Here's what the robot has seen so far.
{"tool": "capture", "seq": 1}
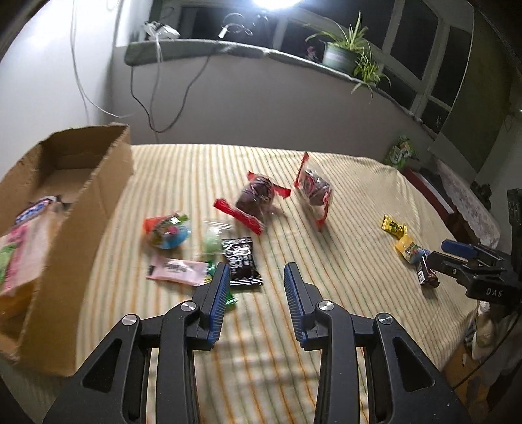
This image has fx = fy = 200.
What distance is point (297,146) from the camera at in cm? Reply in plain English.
It's roughly 70.4 cm from the lens.

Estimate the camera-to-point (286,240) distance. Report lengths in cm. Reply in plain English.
It's about 19.9 cm away.

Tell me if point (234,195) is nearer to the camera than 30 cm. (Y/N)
Y.

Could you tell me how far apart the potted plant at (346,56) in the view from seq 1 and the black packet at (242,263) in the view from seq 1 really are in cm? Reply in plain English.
76.3 cm

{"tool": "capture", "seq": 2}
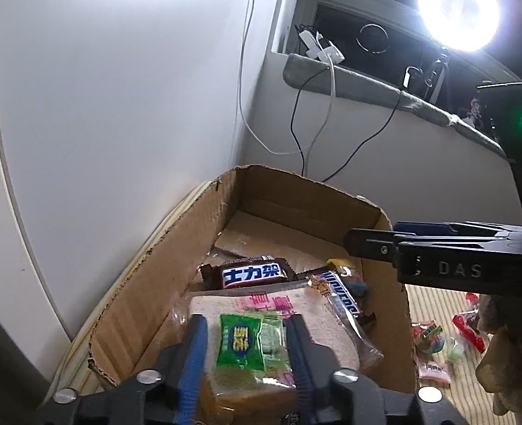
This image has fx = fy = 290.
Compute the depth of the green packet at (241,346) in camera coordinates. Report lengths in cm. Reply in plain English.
Somewhere near 14.2 cm.

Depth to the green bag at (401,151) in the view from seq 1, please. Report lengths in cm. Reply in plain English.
Estimated at 72.1 cm.

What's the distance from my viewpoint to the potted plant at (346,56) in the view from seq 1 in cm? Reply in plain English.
I'd estimate 48.5 cm.

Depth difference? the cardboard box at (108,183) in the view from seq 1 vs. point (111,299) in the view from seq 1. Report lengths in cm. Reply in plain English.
Around 3.3 cm deeper.

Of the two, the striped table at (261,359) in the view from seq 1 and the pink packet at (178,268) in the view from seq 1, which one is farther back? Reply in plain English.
Probably the pink packet.

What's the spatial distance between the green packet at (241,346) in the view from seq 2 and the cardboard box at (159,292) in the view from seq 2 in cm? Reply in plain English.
Around 6.9 cm.

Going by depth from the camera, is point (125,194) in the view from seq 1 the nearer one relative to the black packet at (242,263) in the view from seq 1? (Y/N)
N.

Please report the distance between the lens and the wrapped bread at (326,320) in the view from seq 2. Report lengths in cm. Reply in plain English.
Looks like 18.0 cm.

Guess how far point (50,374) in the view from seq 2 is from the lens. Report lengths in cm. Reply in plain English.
12.3 cm from the camera.

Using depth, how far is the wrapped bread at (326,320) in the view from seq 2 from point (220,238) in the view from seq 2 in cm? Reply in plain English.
Approximately 13.7 cm.

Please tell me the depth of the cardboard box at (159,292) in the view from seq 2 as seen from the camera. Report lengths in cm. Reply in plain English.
Looks like 17.5 cm.

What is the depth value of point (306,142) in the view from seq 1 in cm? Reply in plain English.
70.0 cm.

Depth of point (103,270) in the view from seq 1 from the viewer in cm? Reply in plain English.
Approximately 12.8 cm.

